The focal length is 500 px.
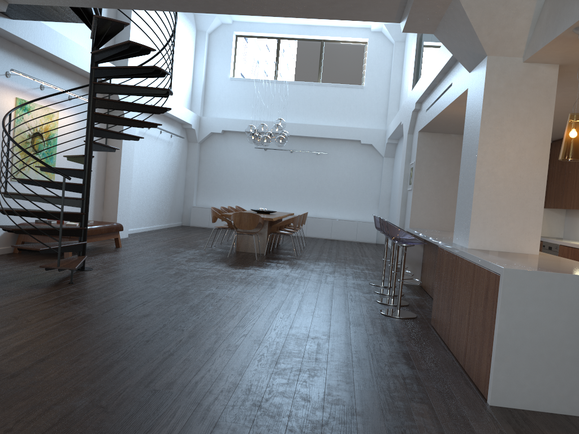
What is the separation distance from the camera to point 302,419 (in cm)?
268

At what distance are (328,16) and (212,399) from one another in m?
3.78

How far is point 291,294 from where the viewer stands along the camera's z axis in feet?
19.8

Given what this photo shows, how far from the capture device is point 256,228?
9868mm

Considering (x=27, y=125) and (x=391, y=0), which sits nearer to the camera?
(x=391, y=0)

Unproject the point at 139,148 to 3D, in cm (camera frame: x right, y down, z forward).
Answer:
(-350, -159, 1167)

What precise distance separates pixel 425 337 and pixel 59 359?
121 inches

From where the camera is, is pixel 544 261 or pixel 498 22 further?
pixel 498 22

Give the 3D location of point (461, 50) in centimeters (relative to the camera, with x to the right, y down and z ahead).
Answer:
(161, -157, 470)

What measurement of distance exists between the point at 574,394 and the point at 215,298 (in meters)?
3.54

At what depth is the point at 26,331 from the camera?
3.78 metres

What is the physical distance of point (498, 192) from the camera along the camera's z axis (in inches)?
172

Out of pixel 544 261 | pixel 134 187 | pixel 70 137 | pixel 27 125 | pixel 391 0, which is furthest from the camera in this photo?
pixel 134 187

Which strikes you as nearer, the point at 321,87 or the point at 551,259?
the point at 551,259

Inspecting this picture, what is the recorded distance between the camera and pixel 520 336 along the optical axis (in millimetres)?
3069

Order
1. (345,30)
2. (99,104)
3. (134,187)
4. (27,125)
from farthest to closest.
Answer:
(345,30) > (134,187) > (27,125) > (99,104)

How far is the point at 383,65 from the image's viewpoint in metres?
14.9

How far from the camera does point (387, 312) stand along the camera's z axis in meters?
5.43

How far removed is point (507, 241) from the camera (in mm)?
4377

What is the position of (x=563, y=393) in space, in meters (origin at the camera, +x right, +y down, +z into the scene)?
(1.67, 1.08, 3.05)

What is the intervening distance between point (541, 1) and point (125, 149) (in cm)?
826

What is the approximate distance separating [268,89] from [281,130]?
19.3ft

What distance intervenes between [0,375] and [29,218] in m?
5.46
